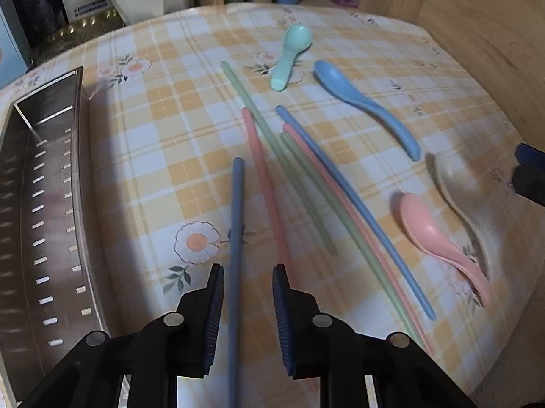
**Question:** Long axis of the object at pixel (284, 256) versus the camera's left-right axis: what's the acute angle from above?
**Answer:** 75 deg

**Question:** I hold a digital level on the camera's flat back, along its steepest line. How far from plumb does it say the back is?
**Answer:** 61 deg

